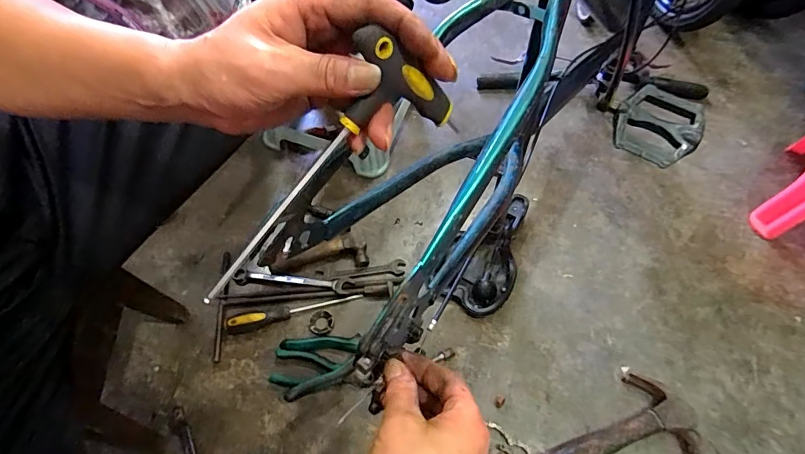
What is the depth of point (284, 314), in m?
0.72
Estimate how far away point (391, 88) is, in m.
0.28
